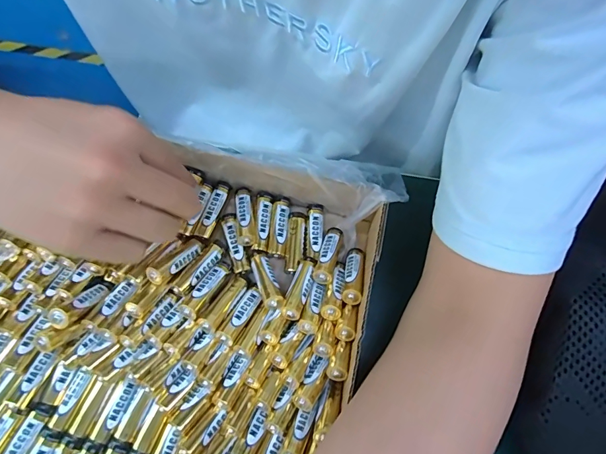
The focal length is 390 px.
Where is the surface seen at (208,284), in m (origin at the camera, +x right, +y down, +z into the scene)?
(-0.066, 0.041, 0.271)

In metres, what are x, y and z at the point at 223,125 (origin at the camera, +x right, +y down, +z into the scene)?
(-0.077, -0.099, 0.375)

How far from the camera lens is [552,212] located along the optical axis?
7.72 inches

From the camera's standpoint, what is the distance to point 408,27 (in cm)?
21.3

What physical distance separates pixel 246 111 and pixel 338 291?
0.645ft

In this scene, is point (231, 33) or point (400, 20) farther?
point (231, 33)

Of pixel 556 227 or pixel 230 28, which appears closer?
pixel 556 227

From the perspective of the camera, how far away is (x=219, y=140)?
1.266ft

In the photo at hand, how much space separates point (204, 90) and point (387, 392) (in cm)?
28.9

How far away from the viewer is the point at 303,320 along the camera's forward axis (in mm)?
257

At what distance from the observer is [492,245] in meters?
0.200

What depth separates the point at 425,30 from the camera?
0.696ft

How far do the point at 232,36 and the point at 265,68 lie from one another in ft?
0.116

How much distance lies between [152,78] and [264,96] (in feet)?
0.318

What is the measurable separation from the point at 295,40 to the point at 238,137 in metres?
0.135

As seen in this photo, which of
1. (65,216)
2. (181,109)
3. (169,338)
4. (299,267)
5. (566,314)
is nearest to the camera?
(65,216)

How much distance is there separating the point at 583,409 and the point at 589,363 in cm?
2.6

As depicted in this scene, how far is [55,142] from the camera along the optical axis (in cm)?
19.4

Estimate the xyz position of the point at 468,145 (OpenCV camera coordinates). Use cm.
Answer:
(8.8, -4.3, 20.5)

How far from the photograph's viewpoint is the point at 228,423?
0.785 feet

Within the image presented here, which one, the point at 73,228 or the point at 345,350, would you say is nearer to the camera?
the point at 73,228

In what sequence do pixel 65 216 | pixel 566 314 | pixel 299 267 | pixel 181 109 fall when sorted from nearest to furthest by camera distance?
pixel 65 216, pixel 566 314, pixel 299 267, pixel 181 109

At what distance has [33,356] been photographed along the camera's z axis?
25.4 cm
